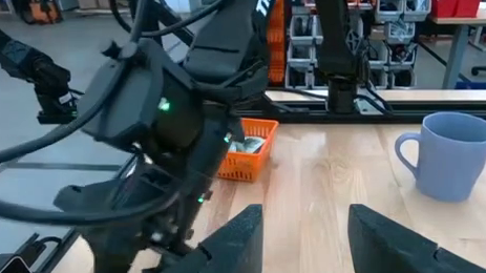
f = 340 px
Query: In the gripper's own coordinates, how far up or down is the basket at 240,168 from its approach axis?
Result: down: 0.132 m
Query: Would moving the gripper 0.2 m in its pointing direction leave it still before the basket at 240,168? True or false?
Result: true
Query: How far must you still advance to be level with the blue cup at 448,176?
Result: 0.302 m
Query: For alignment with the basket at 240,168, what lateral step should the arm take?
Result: left: 0.056 m
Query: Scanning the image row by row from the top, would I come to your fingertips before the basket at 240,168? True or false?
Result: false
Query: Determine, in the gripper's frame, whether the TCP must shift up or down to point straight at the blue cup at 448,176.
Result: down
